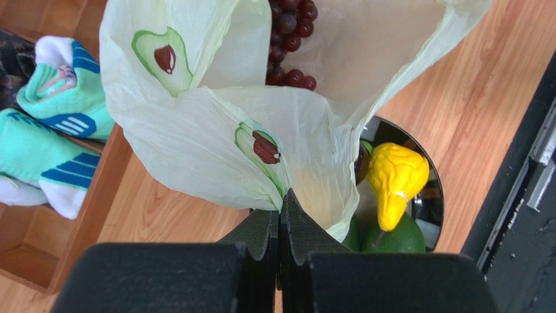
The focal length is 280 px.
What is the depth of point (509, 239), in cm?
34.6
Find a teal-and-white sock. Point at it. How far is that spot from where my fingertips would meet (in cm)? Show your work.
Where the fingertips would meet: pixel (280, 195), depth ~ 14.9 cm
Teal-and-white sock: pixel (70, 110), depth ~ 28.0 cm
Ahead = object depth - fingertip depth = 28.0 - 14.9 = 13.1 cm
Right of the fingertips ~ -21.2 cm
Down from the fingertips ~ -6.8 cm
Straight-line distance = sqrt(ahead**2 + right**2 + down**2) = sqrt(13.1**2 + (-21.2)**2 + (-6.8)**2) = 25.8 cm
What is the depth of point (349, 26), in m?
0.348
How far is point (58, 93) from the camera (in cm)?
26.5
